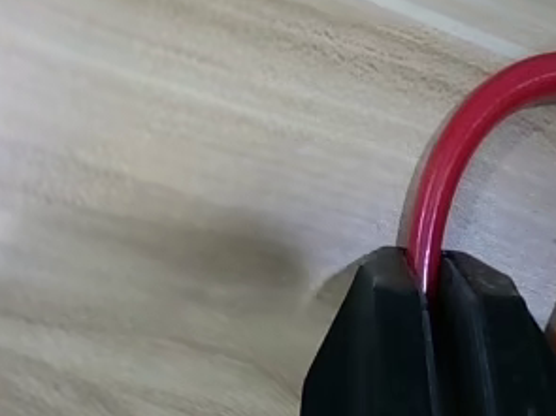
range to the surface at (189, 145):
14 cm
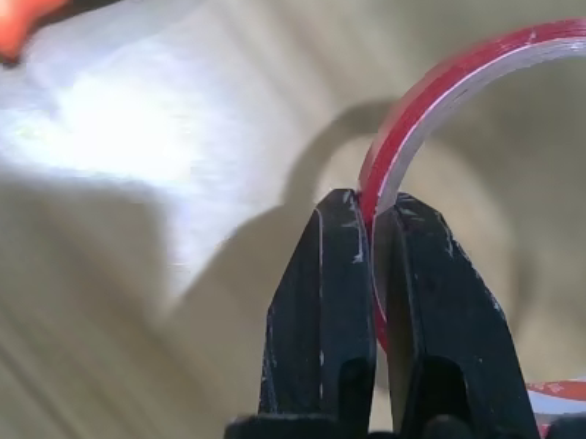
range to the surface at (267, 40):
15 cm
